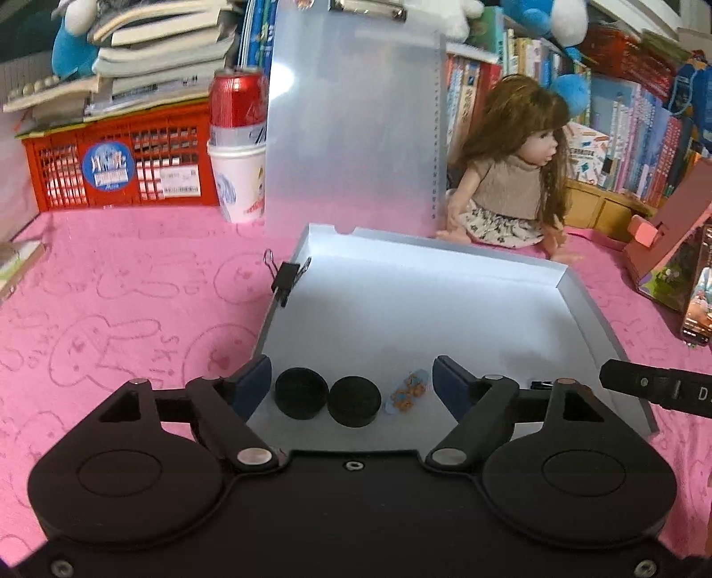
Question: Can you tell if the surface at (149, 140) is closer to the camera than the surface at (483, 357)?
A. No
B. Yes
Answer: A. No

Question: What's the depth to the surface at (506, 288)?
A. 324 millimetres
B. 205 millimetres
Answer: A. 324 millimetres

Question: what is distance between the surface at (362, 314) and the surface at (172, 382)
A. 545 millimetres
B. 1009 millimetres
C. 159 millimetres
D. 295 millimetres
Answer: C. 159 millimetres

Question: Given the surface at (72, 313) and the surface at (215, 120), return the one farther from the camera.
A. the surface at (72, 313)
B. the surface at (215, 120)
Answer: B. the surface at (215, 120)

Question: Tell me the distance from the camera to the surface at (362, 314).
A. 275 millimetres
B. 393 millimetres
C. 134 millimetres
D. 192 millimetres
Answer: A. 275 millimetres

Question: Estimate the camera's range to the surface at (172, 382).
A. 199 millimetres
B. 342 millimetres
Answer: A. 199 millimetres

